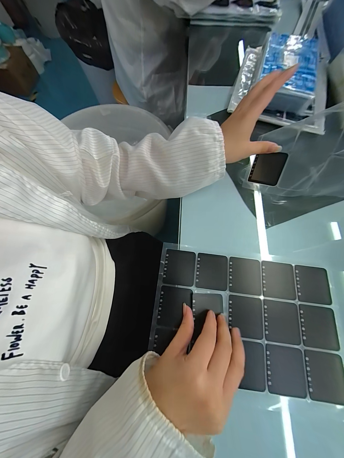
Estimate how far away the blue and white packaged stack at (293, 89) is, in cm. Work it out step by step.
Opposite edges: (284, 33), (284, 112)
True size ≈ 17.7 cm
Size in pixels = 112 − 33 = 79 px
Focal length ≈ 160 px
Depth = focal length × true size / size in pixels = 160 × 17.7 / 79 = 35.8 cm
